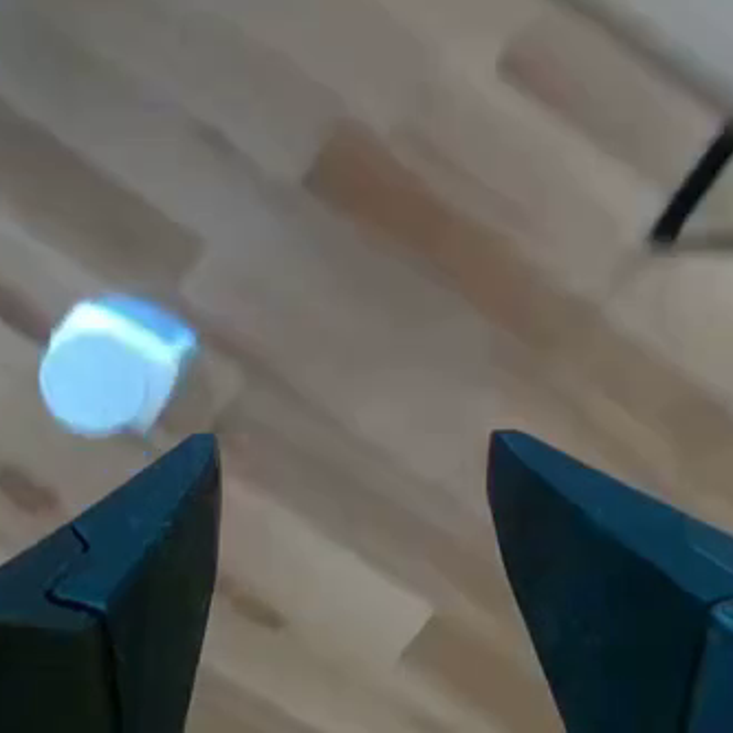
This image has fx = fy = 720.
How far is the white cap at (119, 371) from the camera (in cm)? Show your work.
Real size ≈ 4.7 cm
Edges: (51, 337), (168, 395)
Apparent size = √((168 − 51)² + (395 − 337)²) = 131 px
Depth = focal length × real size / apparent size = 720 × 4.7 / 131 = 25.8 cm
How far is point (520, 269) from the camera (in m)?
0.335
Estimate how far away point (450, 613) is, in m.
0.357
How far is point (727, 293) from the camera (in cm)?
33.7
